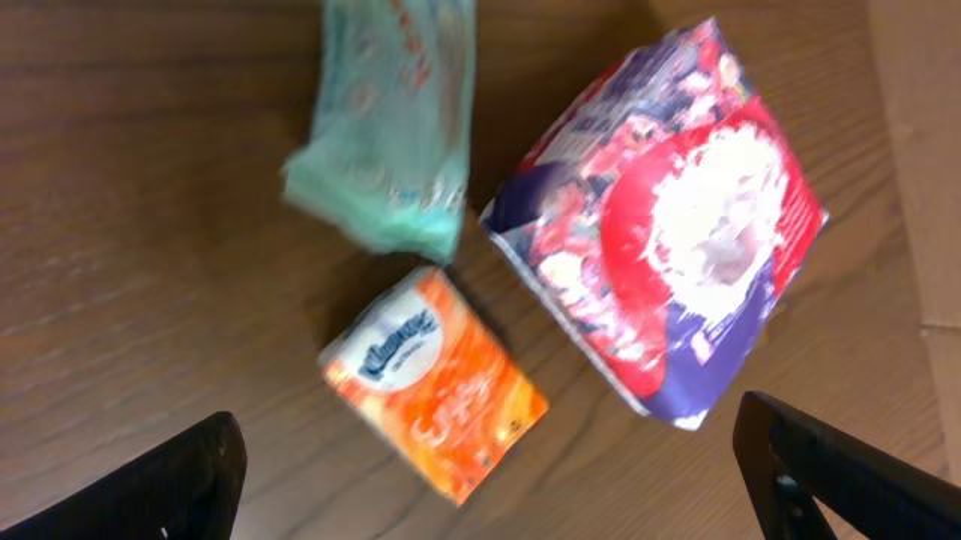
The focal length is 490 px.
[request] If the red-purple package @ (x=655, y=218) were pushed sideways until it fit snugly against the packet @ (x=418, y=366), which way would it travel in the photo, right or left?
A) right B) left
[reply] B
[request] Suppose the robot spins its wrist half a turn around the camera's viewing axis. Would the packet @ (x=418, y=366) then appear right or left of the red-purple package @ (x=655, y=218)?
A) left B) right
[reply] B
[request] If you swept your eyes down from the top edge of the picture, which of the packet @ (x=418, y=366) or the red-purple package @ (x=655, y=218) would you come to first?
A) the packet B) the red-purple package
[reply] B
